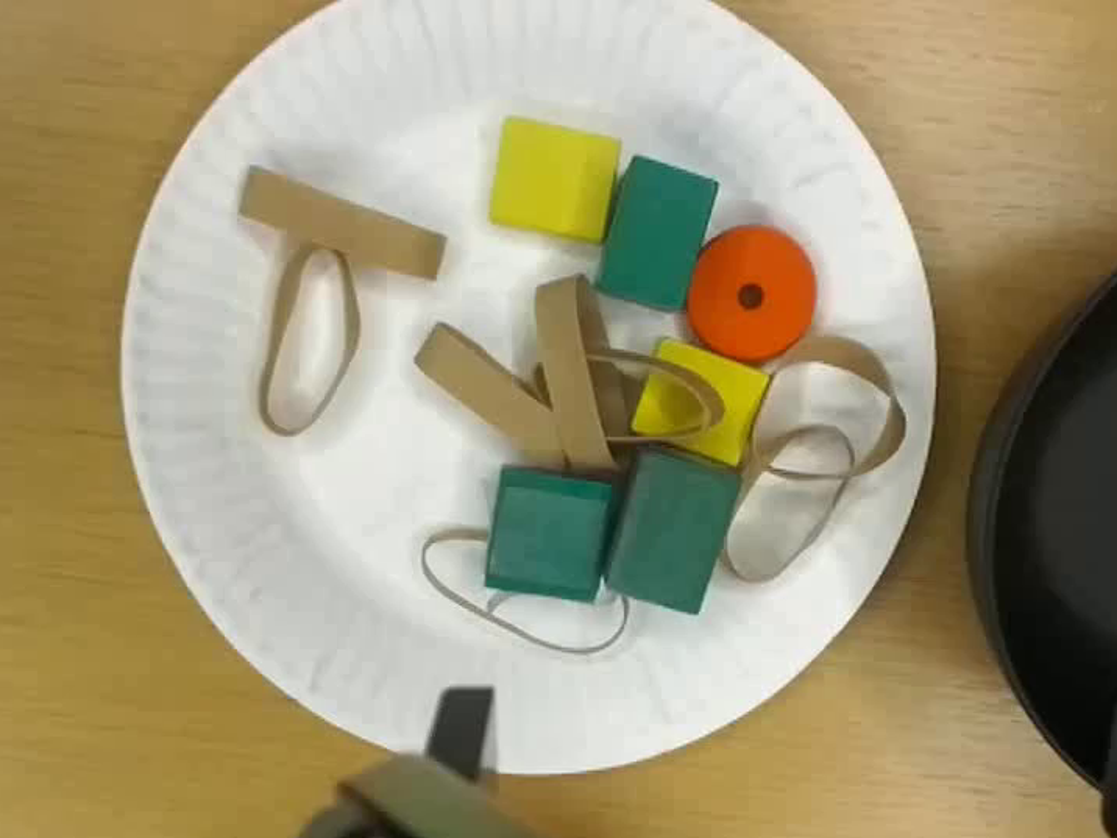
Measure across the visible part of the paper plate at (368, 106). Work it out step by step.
Real size ≈ 22.9 cm
Edges: (124, 387), (933, 387)
Size in the image = 933 − 124 = 809 px
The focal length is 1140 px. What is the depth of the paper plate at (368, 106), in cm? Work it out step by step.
Distance = focal length × real size ÷ size in the image = 1140 × 22.9 ÷ 809 = 32.3 cm
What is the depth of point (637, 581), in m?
0.31
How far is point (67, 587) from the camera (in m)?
0.35
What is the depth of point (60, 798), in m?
0.36
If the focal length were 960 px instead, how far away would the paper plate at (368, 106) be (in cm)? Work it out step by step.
Distance = focal length × real size ÷ size in the image = 960 × 22.9 ÷ 809 = 27.2 cm
